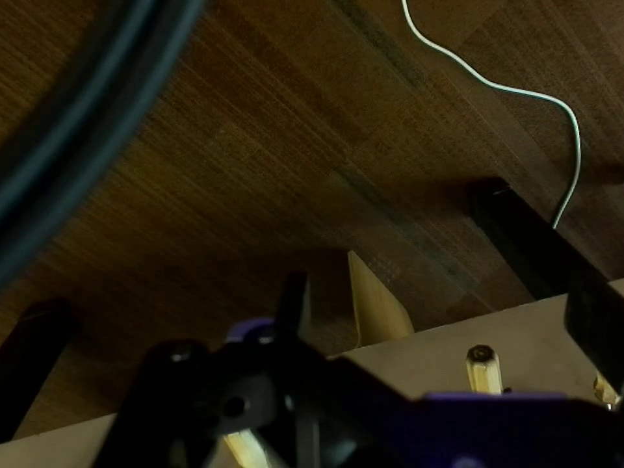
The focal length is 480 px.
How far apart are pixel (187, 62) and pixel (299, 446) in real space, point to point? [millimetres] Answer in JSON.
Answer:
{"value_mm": 1203}
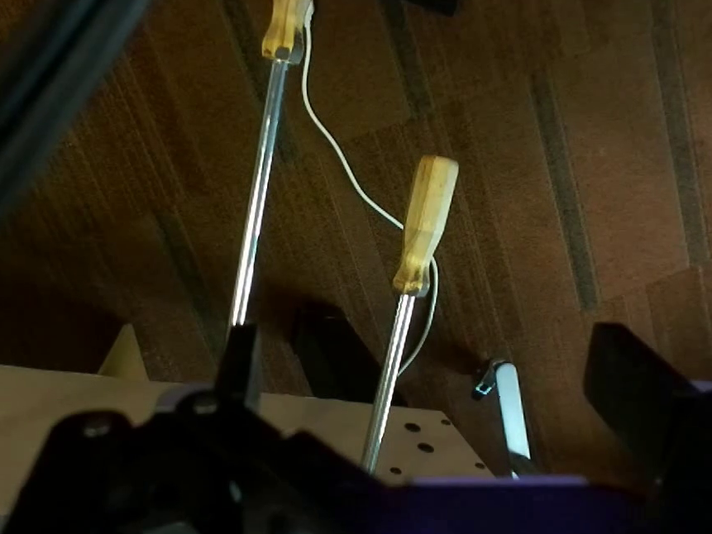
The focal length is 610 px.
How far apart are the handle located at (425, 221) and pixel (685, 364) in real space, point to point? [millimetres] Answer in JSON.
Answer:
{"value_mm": 1518}
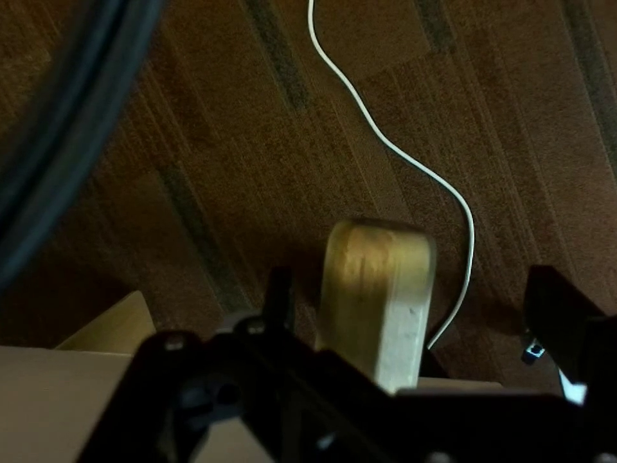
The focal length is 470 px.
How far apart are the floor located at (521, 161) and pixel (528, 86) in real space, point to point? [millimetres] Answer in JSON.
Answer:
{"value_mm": 158}
